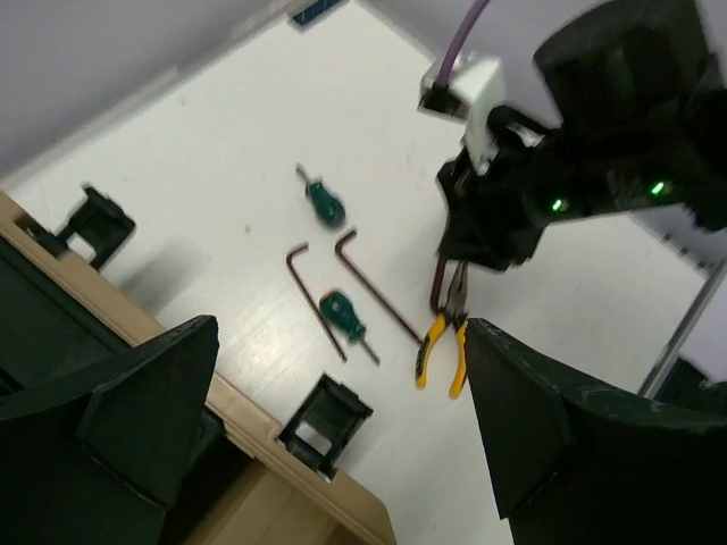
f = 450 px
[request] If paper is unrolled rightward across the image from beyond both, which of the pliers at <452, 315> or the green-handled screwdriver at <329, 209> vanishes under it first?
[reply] the green-handled screwdriver
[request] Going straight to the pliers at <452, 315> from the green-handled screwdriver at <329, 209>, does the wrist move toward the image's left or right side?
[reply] right
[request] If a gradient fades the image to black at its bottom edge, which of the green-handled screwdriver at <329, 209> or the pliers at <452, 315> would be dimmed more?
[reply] the pliers
